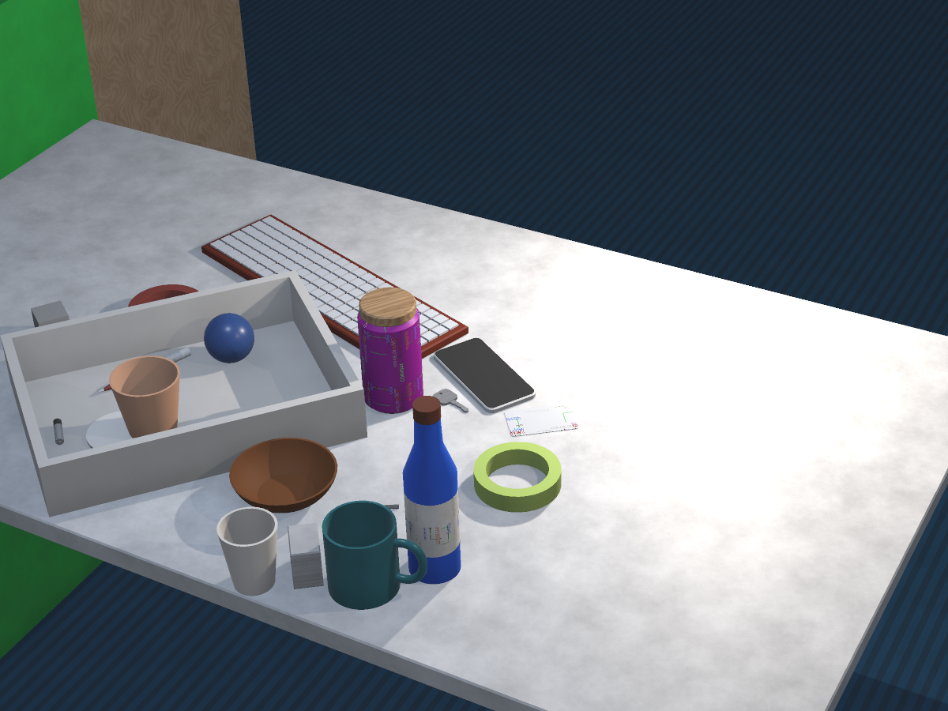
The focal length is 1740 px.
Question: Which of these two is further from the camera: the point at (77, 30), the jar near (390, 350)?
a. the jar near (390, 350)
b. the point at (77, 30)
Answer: b

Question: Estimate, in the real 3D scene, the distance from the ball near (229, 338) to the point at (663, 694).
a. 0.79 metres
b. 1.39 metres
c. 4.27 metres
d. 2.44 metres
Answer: a

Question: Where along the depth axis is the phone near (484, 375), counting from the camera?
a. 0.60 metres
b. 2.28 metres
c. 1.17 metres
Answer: b

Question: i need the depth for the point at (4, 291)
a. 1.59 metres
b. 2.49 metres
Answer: b

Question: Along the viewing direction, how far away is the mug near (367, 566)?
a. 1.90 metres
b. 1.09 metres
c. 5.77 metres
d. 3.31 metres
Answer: a

